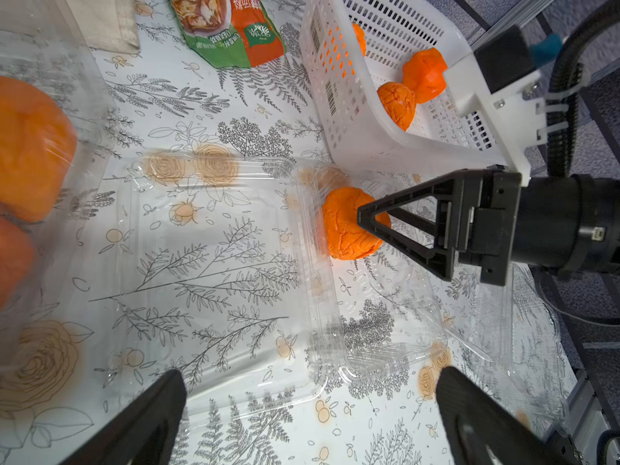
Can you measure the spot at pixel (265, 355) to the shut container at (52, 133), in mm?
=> About 182 millimeters, straight-line.
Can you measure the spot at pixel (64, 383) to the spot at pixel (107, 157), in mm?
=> About 138 millimeters, straight-line.
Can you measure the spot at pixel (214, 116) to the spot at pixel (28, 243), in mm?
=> About 172 millimeters, straight-line.
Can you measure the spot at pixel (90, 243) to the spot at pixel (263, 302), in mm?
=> About 126 millimeters, straight-line.
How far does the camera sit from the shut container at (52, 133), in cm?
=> Roughly 12.4 centimeters.
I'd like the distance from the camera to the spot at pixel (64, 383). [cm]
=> I'd say 14.3 centimeters.
